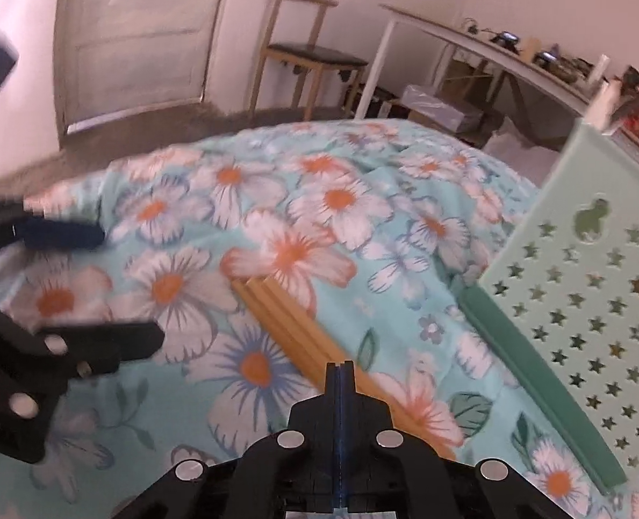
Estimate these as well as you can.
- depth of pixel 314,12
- 1355 millimeters
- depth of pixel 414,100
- 1258 millimeters
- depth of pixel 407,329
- 138 millimeters
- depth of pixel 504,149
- 1222 millimeters
